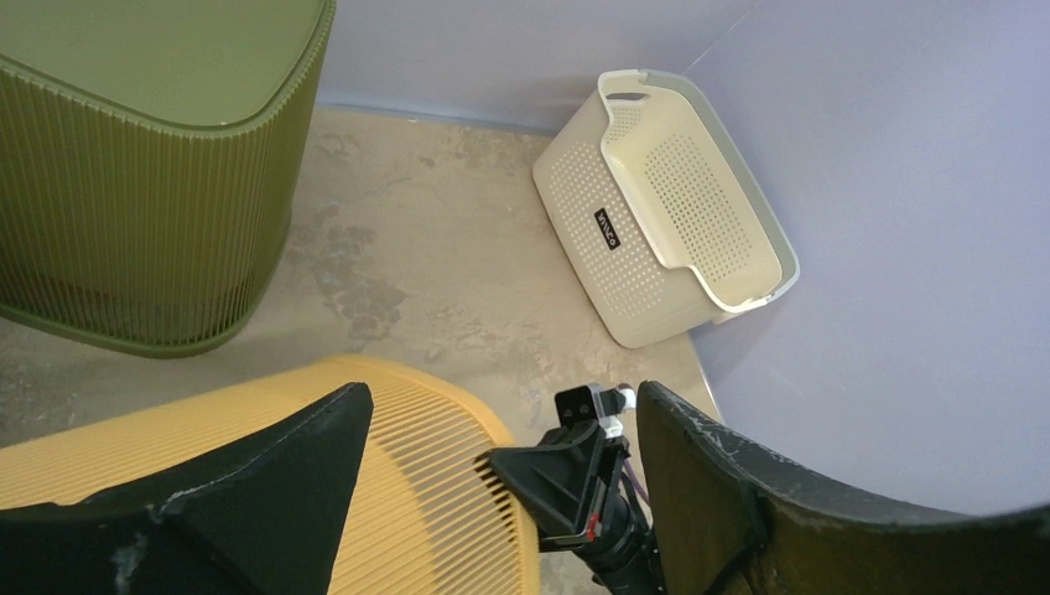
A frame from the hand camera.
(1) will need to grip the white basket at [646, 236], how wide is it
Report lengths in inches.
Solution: 12.6 in.
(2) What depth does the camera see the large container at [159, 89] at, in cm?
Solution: 27.3 cm.
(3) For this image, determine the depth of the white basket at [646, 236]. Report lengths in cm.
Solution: 70.2 cm.
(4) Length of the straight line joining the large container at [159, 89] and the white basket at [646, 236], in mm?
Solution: 551 mm.
